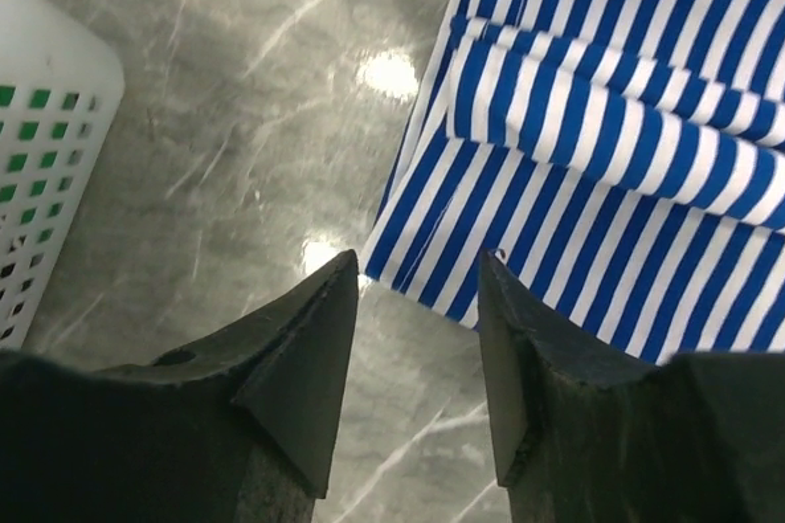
Input: Horizontal alignment with the striped cloth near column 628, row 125 requires moving which way, left or right?
Output: right
Input: In this picture, how far from the camera is the striped cloth? Answer in millimeters. Number only.
Output: 135
